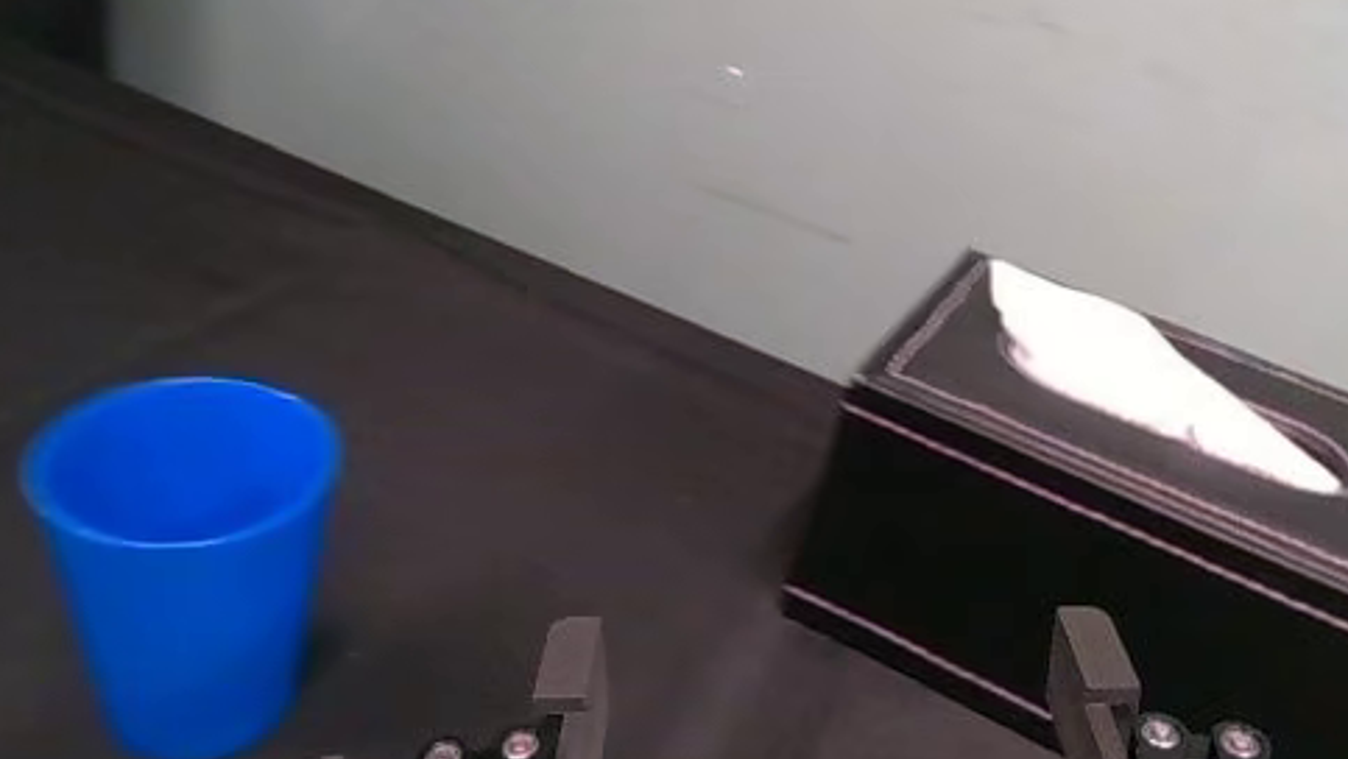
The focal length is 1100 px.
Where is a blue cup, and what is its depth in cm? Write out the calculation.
Position in the image: (180, 492)
Opposite edges: (151, 384), (275, 722)
Apparent size = sqrt((275 - 151)^2 + (722 - 384)^2) = 360 px
True size ≈ 9.3 cm
Depth = focal length * true size / apparent size = 1100 * 9.3 / 360 = 28.4 cm
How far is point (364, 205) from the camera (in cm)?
55.9
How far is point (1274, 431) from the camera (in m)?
0.332
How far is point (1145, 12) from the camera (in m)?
0.632
